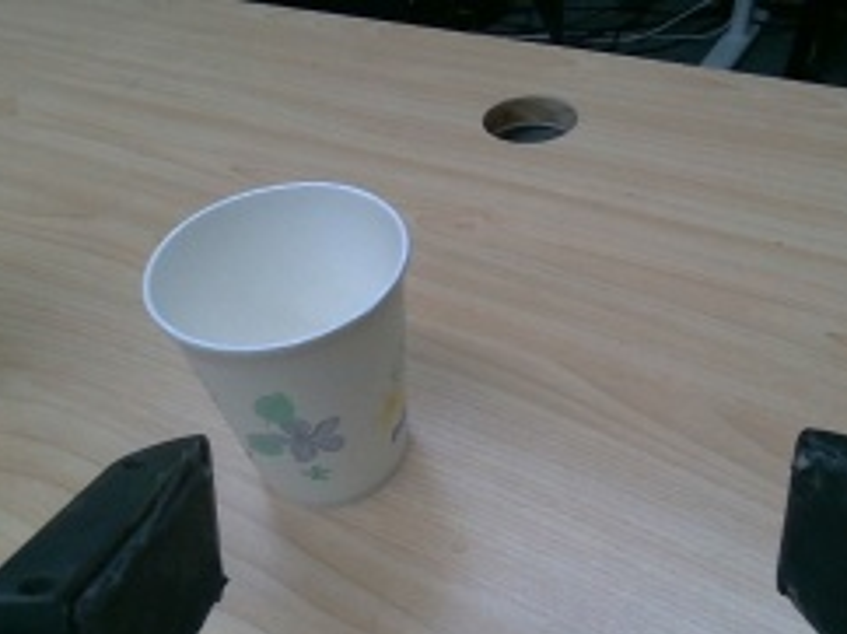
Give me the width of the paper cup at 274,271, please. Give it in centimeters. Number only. 5.9
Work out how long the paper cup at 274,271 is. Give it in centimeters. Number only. 9.3
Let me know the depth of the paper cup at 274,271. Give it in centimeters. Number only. 23.8
